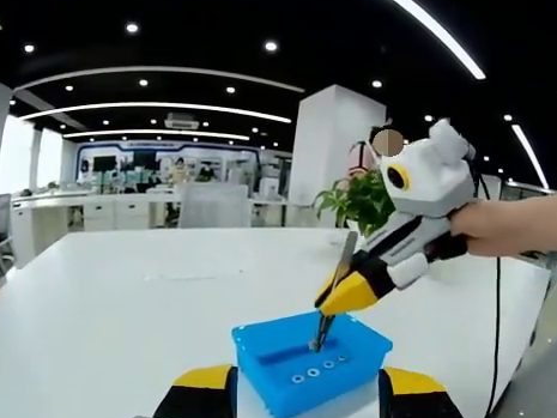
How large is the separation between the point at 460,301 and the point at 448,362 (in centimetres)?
29.6

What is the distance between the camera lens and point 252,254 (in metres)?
0.775

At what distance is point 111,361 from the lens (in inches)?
9.27

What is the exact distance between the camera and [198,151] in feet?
16.351

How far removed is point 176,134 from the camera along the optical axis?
4.986 meters

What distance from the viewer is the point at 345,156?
3.100 m

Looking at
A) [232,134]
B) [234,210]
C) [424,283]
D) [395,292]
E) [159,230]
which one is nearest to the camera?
[395,292]

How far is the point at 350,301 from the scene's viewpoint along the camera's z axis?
0.189 meters

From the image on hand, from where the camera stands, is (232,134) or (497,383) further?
(232,134)

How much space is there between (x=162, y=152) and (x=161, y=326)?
5177 millimetres

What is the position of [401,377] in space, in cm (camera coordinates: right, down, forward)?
(4.8, 6.6, 7.4)

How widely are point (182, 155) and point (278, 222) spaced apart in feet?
8.474

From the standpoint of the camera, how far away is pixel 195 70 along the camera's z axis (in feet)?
10.709

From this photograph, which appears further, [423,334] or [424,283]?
[424,283]

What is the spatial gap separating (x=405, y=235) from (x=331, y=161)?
2.941 metres

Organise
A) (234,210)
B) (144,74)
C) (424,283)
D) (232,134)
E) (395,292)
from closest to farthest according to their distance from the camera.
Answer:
(395,292) < (424,283) < (234,210) < (144,74) < (232,134)

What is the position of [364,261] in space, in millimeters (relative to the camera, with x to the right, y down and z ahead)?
(77, 47, 213)

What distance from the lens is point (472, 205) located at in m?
0.174

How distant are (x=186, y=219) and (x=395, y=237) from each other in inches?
62.45

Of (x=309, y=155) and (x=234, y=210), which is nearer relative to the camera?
(x=234, y=210)

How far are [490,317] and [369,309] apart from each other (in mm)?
309

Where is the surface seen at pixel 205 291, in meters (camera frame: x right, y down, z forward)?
(-0.155, 0.166, 0.490)

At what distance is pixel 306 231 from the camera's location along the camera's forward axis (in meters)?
1.224
